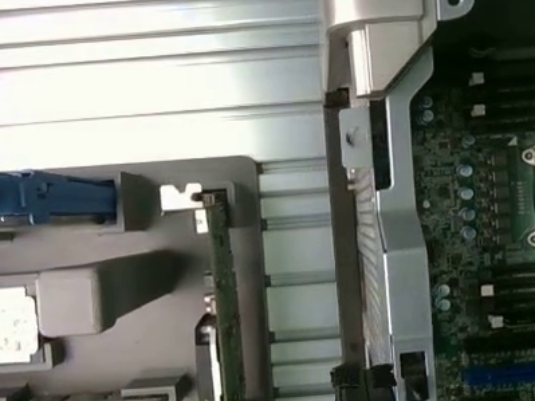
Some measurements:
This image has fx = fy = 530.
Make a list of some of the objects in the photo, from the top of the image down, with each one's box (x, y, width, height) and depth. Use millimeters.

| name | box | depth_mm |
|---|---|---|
| gray plastic block | [115, 172, 45, 60] | 348 |
| gray plastic block | [36, 251, 148, 87] | 224 |

